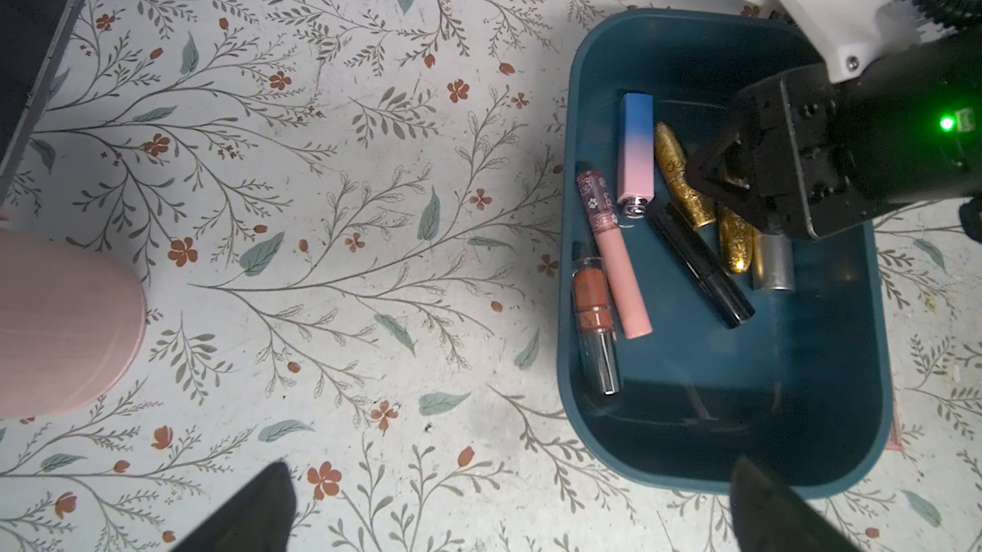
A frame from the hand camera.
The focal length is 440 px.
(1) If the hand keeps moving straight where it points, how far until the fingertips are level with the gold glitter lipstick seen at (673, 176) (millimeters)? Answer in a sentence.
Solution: Moving straight along its axis, the tool tip reaches the level of the gold glitter lipstick seen at (673, 176) after 212 mm.
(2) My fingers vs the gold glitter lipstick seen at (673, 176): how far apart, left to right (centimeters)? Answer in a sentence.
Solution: Centering the tool tip on the gold glitter lipstick seen at (673, 176) calls for a sideways translation of 10.8 cm right.
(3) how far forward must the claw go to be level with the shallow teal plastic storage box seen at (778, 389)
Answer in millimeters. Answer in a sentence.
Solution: Only counting the approach direction, the shallow teal plastic storage box seen at (778, 389) is forward of the fingertip plane by 140 mm.
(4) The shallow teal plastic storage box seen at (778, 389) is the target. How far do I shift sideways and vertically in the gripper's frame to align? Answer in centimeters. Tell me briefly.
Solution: It's 16.7 cm right and 11.7 cm down.
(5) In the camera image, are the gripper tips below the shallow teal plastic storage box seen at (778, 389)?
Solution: Yes.
